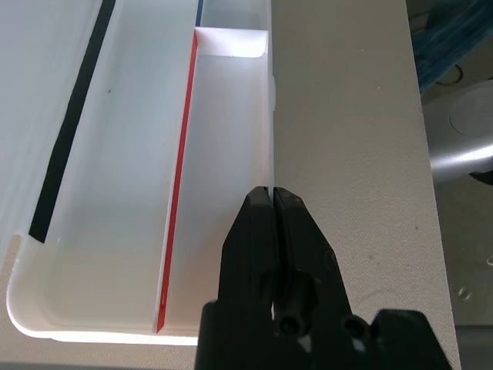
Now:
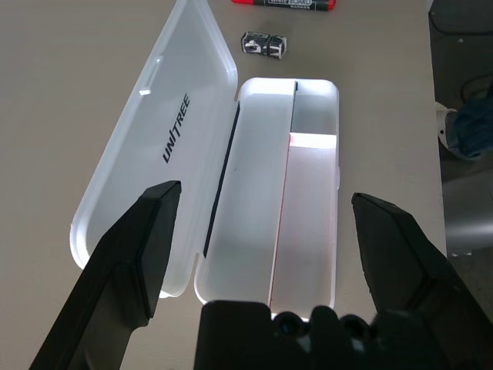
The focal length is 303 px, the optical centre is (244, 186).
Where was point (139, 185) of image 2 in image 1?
out of view
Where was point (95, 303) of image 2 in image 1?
on the gripper
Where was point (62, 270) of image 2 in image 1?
out of view
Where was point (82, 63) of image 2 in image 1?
out of view
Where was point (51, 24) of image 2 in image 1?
out of view
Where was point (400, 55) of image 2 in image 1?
out of view
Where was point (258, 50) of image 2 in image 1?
out of view
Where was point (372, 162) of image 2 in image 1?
[320, 70]
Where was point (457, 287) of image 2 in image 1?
on the gripper
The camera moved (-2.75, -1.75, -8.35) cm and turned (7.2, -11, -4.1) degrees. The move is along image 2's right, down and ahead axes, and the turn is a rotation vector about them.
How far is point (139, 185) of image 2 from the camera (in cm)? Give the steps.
In image 1: out of view, so can't triangulate
Estimated depth ~ 15.7 cm
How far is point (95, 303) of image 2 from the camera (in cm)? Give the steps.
In image 1: it moves with the camera, so can't triangulate
Estimated depth ~ 6.7 cm
